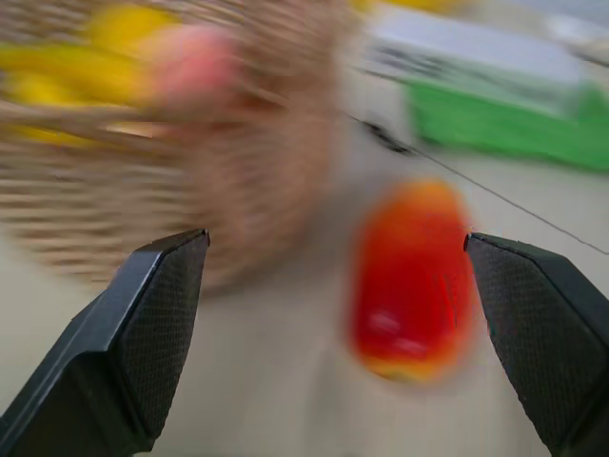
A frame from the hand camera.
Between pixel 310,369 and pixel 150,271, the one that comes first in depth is pixel 150,271.
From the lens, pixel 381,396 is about 15.7 centimeters away.
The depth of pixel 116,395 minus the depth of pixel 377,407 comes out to -9.3 centimeters.
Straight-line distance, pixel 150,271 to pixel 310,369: 10.9 centimeters.
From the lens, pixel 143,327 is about 6.4 centimeters away.
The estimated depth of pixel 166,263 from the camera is 7.4 centimeters.
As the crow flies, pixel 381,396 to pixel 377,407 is 0.5 centimeters.
